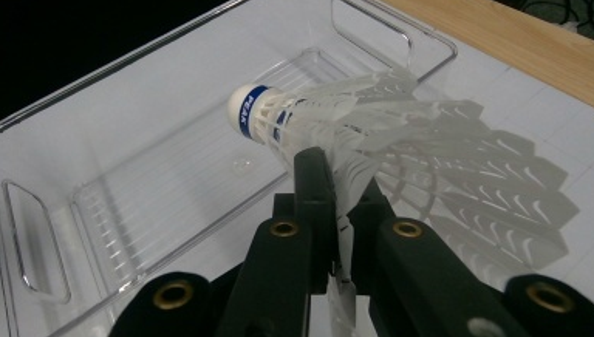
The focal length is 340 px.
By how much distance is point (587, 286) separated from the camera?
18.2 centimetres

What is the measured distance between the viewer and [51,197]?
0.278 metres

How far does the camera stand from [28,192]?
27.6 cm

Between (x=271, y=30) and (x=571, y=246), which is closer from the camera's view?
(x=571, y=246)

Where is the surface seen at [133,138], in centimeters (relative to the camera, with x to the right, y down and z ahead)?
(-14.6, -2.7, 30.2)

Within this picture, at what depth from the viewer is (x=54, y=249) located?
251 millimetres

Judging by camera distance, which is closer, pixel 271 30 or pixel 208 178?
pixel 208 178

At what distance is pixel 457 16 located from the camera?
35.4cm

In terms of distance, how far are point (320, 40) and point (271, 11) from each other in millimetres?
85

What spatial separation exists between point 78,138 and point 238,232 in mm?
197

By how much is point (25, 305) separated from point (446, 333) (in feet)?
0.936

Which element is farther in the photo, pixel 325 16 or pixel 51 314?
pixel 325 16

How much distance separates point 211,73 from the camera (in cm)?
33.6

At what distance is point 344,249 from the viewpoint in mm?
83

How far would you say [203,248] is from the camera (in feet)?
0.756

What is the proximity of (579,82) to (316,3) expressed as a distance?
0.263 m

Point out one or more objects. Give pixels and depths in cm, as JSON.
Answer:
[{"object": "bin", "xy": [65, 207], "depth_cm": 26.9}]

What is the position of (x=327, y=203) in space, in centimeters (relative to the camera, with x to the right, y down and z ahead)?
(0.7, 0.8, 8.1)
